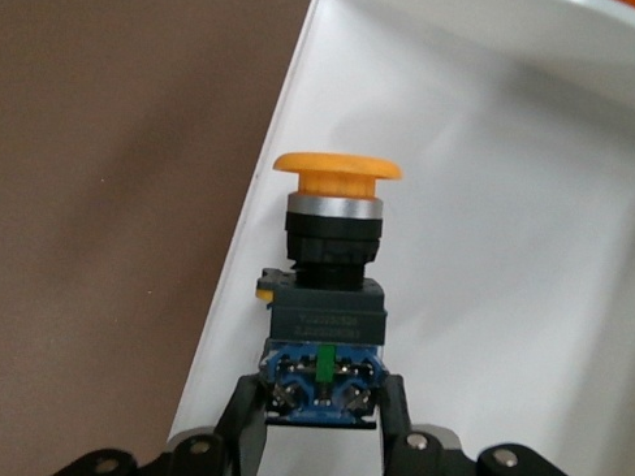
> Estimate depth: the button.
0.138 m
> What is the distance between the camera and the point at x=50, y=302?
0.408 m
> From where the camera stands, is the point at x=198, y=268 or the point at x=337, y=195 closer?
the point at x=337, y=195
